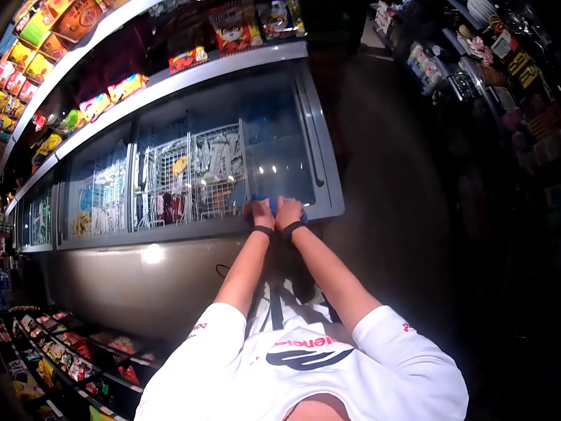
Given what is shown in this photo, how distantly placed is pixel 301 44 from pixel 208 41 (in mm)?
277

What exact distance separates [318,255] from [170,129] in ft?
3.726

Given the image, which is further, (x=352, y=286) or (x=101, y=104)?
(x=101, y=104)

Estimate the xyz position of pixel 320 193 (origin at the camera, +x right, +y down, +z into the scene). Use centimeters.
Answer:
(13.3, -5.6, 71.7)

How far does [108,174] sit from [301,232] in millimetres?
1405

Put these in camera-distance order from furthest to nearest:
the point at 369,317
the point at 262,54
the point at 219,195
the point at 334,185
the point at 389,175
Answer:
the point at 389,175, the point at 219,195, the point at 334,185, the point at 262,54, the point at 369,317

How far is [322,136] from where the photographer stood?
72.8 cm

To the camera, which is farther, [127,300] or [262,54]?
[127,300]

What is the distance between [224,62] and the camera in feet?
1.631

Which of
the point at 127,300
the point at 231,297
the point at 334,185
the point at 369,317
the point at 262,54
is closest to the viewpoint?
the point at 369,317

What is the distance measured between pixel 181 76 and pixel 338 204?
2.143 feet

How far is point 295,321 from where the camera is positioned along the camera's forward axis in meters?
0.507

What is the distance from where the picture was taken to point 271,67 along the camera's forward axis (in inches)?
38.60

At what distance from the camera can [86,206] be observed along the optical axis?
3.825 feet

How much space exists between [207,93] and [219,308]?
1072 millimetres

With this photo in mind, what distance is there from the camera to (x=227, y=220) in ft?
2.718

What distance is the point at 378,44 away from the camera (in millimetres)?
1750

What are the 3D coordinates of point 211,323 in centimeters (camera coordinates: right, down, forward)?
(-9.8, 16.5, 27.2)

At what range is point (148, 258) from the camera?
61.42 inches

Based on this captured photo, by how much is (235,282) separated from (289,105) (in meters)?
0.992

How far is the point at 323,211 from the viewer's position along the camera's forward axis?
702 millimetres

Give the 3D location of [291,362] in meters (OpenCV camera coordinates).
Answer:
(0.019, 0.227, 0.263)

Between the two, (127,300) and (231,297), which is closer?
(231,297)
